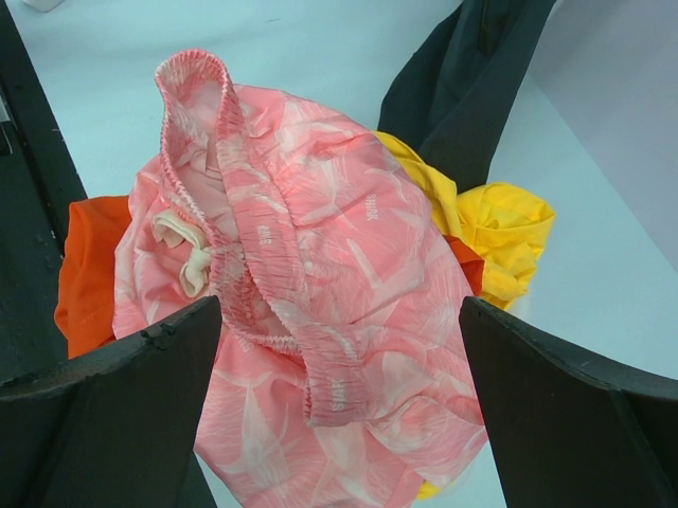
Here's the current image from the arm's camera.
Q: Of the point at column 626, row 177 and the shorts @ column 318, row 275, which has the smaller depth?
A: shorts @ column 318, row 275
Q: Please compare the point at column 493, row 41 and the point at column 2, row 206 and say which is nearer to the camera.
A: point at column 493, row 41
Q: What depth would a depth sensor at the camera report for the point at column 411, row 349? (in millimetres) Digits only.
A: 286
Q: What's the distance from my viewpoint to the point at column 501, row 479? (in millimetres) Digits only.
A: 114
Q: the depth at the point at column 324, row 298? (in millimetres) Digits only.
A: 300
